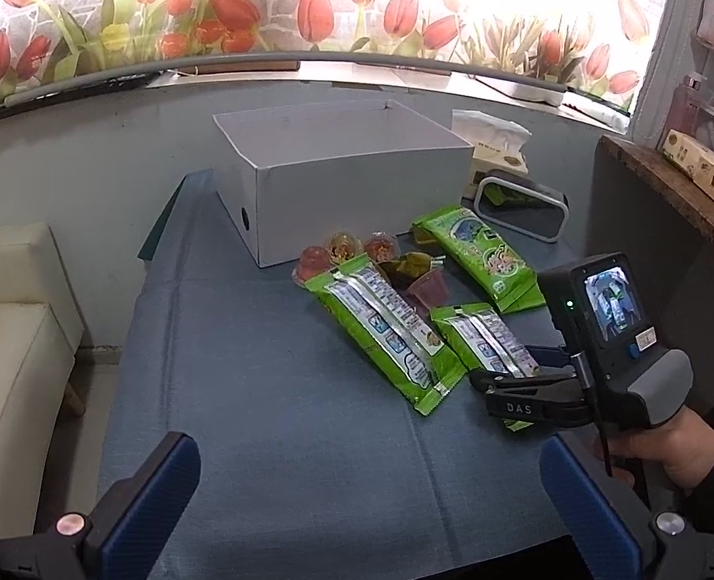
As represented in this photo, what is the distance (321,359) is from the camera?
36.0 cm

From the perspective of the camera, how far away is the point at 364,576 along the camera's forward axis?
0.22m

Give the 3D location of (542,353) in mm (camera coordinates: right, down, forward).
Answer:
(178, 59, 364)

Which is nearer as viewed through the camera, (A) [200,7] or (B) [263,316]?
(B) [263,316]

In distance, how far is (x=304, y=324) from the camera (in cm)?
39.2

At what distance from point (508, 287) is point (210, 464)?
0.34 meters

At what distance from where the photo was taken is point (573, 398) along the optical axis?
235mm

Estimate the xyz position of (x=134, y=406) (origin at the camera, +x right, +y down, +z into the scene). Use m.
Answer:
(-0.185, 0.094, 0.297)

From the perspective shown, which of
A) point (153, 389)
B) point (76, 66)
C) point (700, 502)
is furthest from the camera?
point (76, 66)

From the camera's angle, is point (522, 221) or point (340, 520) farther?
point (522, 221)

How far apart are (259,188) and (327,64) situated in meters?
0.54

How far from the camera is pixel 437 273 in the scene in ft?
1.35

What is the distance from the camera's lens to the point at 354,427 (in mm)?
312

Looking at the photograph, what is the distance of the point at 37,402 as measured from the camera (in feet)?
2.05

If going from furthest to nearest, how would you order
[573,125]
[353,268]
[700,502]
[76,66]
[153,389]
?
[573,125]
[76,66]
[353,268]
[153,389]
[700,502]

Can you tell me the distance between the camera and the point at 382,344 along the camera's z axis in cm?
33.7

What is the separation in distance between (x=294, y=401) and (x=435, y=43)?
641 millimetres

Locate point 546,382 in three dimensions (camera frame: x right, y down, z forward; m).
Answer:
(0.137, 0.066, 0.273)

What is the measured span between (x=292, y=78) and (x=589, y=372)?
0.65 m

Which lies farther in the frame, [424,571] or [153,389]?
[153,389]

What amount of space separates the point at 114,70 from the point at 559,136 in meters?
0.86

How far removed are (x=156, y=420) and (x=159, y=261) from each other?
216 millimetres

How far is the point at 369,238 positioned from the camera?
50.1cm
